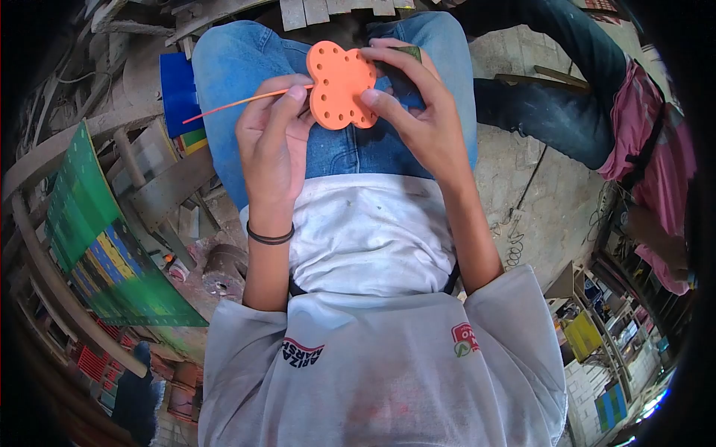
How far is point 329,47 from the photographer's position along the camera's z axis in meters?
0.14

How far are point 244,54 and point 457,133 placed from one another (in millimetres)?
258

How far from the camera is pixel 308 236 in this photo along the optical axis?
0.27 metres

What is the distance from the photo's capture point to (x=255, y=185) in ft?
0.58

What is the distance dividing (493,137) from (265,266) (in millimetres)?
998

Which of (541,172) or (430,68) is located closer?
(430,68)

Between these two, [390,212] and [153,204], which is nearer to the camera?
[390,212]

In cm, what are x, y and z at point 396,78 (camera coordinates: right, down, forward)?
(4.2, -14.7, 18.4)

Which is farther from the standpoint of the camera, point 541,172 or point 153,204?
point 541,172

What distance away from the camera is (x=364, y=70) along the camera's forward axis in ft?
0.55

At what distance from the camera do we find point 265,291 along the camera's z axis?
0.26 m

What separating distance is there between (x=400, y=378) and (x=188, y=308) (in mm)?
330

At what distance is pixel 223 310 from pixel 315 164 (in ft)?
0.73

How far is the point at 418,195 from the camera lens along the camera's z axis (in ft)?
0.94

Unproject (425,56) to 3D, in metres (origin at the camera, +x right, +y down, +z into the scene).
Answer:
(0.066, -0.158, 0.158)

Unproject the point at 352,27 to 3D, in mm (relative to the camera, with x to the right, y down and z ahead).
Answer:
(-4, -692, 559)

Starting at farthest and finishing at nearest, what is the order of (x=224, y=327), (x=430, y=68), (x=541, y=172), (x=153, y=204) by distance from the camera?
(x=541, y=172) > (x=153, y=204) > (x=224, y=327) > (x=430, y=68)

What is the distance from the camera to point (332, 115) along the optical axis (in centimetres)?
15.6

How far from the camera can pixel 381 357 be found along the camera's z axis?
18.2 cm

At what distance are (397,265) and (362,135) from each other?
164 millimetres

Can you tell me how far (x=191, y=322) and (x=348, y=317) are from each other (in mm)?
290

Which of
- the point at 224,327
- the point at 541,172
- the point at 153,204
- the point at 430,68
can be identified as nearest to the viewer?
the point at 430,68

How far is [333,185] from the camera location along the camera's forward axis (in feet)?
0.87
